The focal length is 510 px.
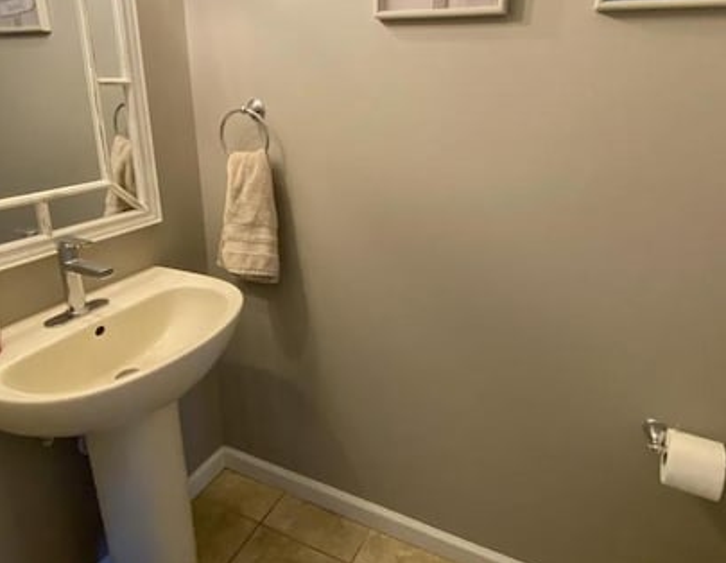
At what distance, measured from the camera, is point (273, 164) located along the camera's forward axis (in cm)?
147

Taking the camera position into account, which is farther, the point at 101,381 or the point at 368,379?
the point at 368,379

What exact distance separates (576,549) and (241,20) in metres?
1.72

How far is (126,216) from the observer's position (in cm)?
145

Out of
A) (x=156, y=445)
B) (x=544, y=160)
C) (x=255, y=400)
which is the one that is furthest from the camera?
(x=255, y=400)

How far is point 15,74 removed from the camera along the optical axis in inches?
45.5

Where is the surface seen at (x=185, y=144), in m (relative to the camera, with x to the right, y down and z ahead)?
(-0.54, -0.43, 1.57)

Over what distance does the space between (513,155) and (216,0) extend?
95 cm

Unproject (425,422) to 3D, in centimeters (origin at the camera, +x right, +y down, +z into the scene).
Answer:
(19, 40, 153)

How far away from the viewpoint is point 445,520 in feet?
5.37

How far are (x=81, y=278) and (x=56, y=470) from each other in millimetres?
510

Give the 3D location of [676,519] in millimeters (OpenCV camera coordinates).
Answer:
(773, 573, 1267)

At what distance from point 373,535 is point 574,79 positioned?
150 centimetres

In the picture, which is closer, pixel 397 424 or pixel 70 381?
pixel 70 381

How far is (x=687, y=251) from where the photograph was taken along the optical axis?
1.04m

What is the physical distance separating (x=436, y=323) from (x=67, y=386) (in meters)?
0.90

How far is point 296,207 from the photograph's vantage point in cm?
148

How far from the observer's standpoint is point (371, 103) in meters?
1.27

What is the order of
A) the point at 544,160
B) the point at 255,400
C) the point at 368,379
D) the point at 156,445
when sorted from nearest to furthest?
the point at 544,160 → the point at 156,445 → the point at 368,379 → the point at 255,400

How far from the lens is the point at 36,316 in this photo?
1289 millimetres

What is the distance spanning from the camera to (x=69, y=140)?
129cm

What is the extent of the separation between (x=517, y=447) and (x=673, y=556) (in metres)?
0.44

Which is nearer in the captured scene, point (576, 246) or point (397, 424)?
point (576, 246)
